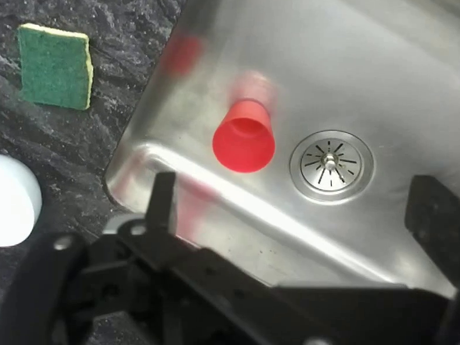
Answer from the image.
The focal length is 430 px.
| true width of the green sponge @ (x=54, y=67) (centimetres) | 7.6 |
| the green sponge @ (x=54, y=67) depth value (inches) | 17.1 |
